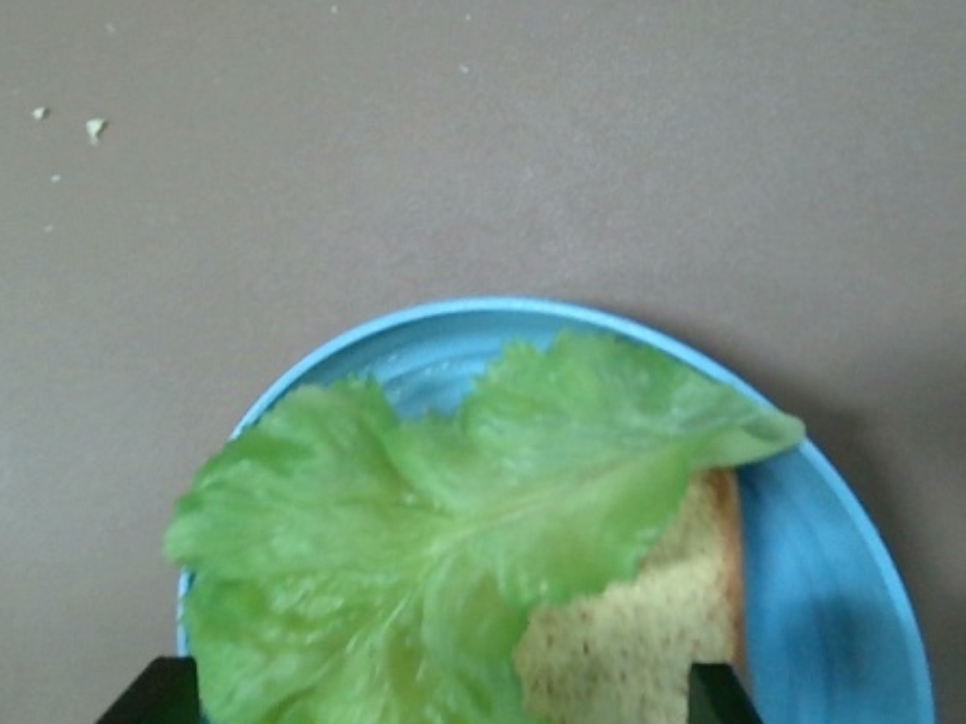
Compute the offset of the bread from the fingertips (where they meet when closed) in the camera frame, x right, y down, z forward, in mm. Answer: 35, 9, 40
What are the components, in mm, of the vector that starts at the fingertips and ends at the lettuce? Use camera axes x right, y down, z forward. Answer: -23, -17, 42
